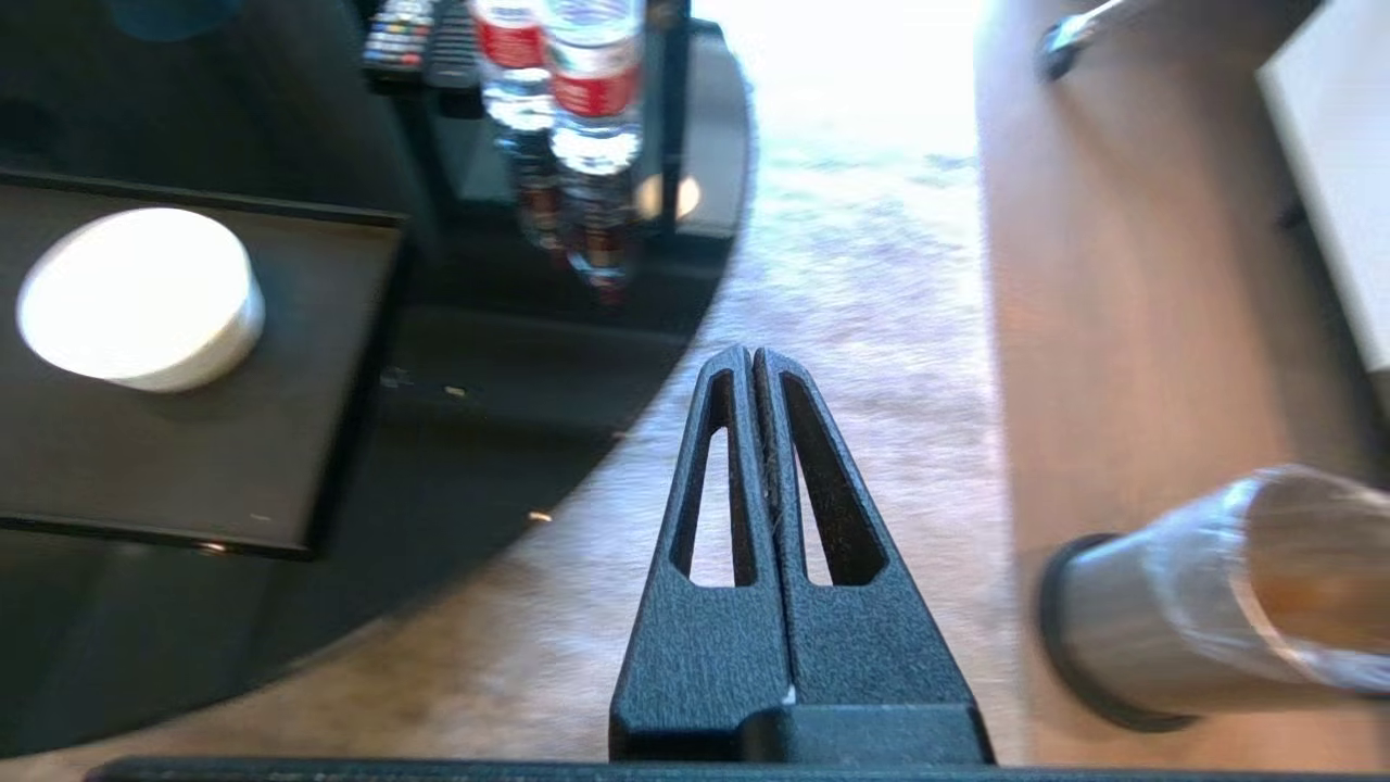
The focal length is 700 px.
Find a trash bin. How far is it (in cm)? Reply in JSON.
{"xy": [1205, 598], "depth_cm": 59.2}
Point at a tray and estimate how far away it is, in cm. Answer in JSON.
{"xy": [217, 455], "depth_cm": 42.2}
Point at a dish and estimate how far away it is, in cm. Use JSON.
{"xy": [141, 300], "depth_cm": 44.4}
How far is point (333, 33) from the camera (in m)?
0.603
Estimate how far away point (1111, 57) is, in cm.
134.3
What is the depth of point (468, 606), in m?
0.815
